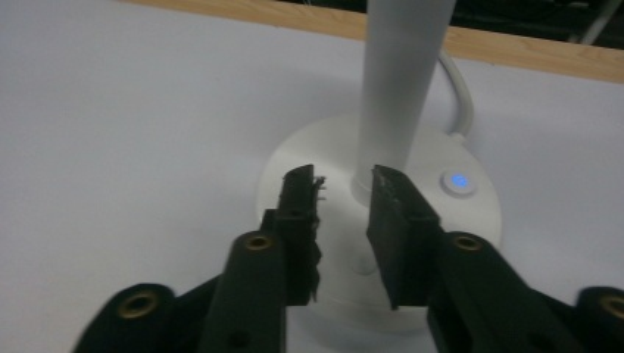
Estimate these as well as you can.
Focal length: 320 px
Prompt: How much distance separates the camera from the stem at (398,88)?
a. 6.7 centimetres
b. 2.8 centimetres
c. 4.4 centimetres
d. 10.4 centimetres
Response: d

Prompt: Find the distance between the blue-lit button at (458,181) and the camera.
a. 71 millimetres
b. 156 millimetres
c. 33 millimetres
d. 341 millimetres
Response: b

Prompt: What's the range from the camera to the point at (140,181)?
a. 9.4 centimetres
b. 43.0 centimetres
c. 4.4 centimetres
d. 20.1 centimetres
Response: d

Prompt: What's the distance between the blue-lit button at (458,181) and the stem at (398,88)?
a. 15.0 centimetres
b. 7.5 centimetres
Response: b

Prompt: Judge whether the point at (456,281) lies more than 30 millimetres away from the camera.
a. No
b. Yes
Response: b

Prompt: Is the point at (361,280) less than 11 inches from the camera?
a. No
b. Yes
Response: b

